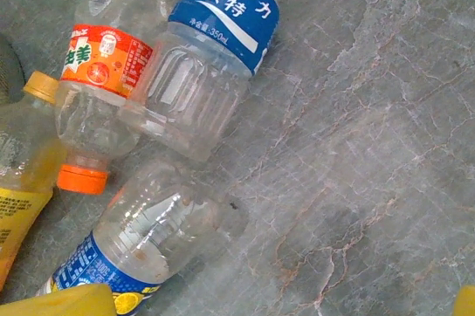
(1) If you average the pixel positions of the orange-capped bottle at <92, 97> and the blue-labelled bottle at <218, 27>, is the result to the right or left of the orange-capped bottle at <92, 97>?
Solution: right
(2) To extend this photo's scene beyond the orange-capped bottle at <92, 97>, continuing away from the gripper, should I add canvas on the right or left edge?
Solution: left
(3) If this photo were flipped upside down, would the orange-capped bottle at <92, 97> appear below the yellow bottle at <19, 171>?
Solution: yes
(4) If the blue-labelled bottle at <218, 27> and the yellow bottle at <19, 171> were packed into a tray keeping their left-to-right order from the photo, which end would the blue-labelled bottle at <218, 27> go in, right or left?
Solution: right
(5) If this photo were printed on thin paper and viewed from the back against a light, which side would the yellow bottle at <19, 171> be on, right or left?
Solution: right
